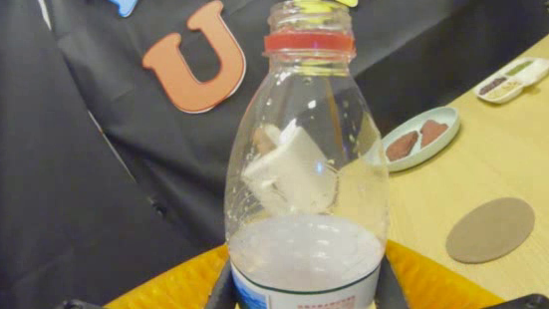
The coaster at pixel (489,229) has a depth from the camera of 26.3 centimeters.
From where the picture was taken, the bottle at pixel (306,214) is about 10.1 centimeters away.
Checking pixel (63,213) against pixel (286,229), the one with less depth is pixel (286,229).
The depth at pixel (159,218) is 101.8 centimeters.
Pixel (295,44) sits 9.9 centimeters from the camera.
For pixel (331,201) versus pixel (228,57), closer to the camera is pixel (331,201).
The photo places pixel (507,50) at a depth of 67.5 centimeters.
